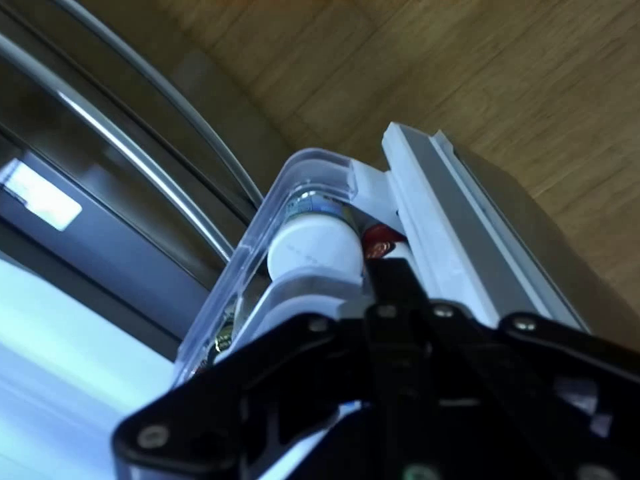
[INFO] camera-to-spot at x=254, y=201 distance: 868 millimeters
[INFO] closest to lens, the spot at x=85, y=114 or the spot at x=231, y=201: the spot at x=85, y=114
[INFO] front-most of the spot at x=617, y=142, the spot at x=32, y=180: the spot at x=32, y=180
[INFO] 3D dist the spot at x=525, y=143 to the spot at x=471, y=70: 262 millimeters
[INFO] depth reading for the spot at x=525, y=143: 1354 millimeters
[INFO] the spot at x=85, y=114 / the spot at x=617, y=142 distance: 1353 millimeters
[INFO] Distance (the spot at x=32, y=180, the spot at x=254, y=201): 389 millimeters
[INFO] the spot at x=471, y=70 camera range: 1248 millimeters
